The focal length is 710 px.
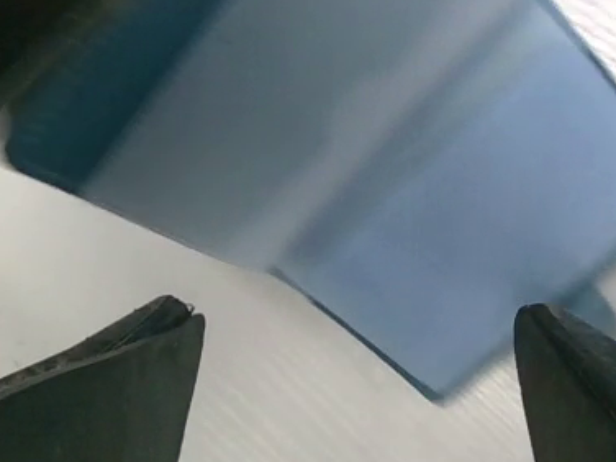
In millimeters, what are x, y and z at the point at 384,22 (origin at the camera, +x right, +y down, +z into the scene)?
(17, -46, 156)

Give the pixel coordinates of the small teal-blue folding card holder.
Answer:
(366, 154)

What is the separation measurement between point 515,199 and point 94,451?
14.5 cm

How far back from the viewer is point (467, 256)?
21.0 cm

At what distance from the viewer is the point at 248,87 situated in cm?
15.3

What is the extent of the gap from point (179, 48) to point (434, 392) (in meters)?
0.144

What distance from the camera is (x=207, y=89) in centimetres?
14.9

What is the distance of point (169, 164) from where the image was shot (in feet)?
0.513

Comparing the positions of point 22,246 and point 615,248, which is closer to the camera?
point 615,248

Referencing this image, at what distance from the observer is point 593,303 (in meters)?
0.210

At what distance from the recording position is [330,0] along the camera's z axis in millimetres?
148

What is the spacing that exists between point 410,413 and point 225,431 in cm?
7.4

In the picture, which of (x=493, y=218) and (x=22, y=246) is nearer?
(x=493, y=218)

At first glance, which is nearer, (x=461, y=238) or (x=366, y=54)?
(x=366, y=54)

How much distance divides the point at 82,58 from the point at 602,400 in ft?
0.352

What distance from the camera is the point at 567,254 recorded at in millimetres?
208

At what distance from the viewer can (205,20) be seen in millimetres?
140

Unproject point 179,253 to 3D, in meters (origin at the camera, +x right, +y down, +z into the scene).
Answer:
(-0.048, 0.008, 0.274)
